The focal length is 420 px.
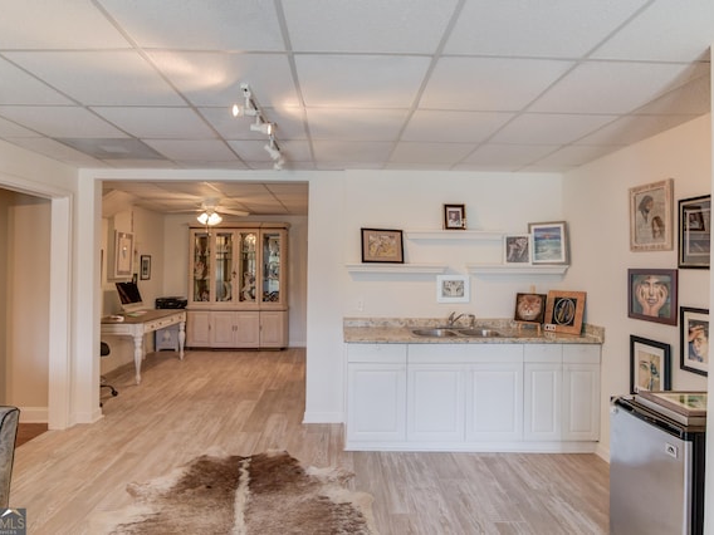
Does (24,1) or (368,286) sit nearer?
(24,1)

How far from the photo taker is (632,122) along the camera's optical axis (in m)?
2.59

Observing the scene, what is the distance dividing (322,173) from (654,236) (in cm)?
266

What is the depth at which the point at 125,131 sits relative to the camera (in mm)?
2786

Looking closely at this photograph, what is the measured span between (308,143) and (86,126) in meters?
1.45

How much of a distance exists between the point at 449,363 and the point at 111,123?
293 centimetres

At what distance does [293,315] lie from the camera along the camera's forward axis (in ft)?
25.0

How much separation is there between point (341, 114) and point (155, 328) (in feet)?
14.4

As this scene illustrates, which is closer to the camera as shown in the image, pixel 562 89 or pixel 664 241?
pixel 562 89

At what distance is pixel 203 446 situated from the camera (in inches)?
133

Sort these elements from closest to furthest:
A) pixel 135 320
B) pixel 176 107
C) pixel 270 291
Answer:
pixel 176 107 → pixel 135 320 → pixel 270 291

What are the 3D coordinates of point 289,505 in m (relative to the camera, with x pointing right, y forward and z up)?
(-0.41, 2.53, -1.43)

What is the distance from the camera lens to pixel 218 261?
23.6ft

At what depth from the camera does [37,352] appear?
152 inches

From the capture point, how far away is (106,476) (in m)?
2.88

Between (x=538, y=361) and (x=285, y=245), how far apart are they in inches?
192

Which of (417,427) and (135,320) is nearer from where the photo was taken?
(417,427)

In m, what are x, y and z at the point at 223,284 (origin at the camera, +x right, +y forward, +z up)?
(-2.31, 7.21, -0.29)

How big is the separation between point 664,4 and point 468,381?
2.64 meters

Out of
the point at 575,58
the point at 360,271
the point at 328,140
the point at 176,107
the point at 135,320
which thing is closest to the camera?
the point at 575,58

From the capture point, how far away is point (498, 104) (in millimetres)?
2332

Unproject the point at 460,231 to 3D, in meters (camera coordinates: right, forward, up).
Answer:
(0.95, 3.89, 0.33)

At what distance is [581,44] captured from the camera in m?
1.70
